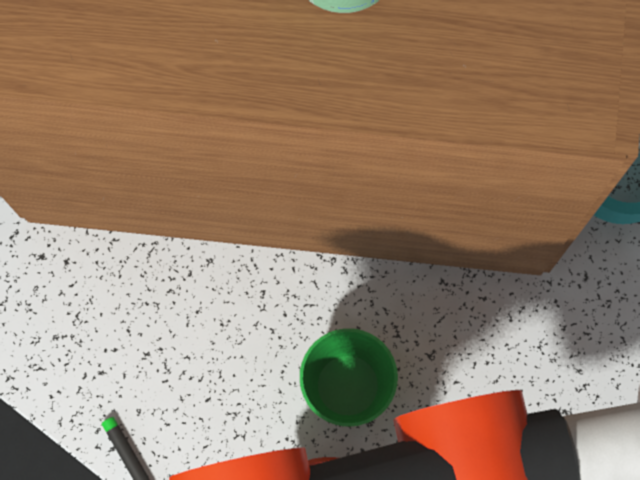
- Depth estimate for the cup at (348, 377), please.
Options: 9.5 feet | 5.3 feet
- 5.3 feet
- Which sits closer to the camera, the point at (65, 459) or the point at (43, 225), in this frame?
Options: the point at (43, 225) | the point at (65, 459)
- the point at (43, 225)
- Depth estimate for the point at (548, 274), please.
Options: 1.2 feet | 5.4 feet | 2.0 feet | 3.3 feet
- 5.4 feet
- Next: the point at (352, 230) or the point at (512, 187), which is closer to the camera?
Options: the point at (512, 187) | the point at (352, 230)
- the point at (512, 187)
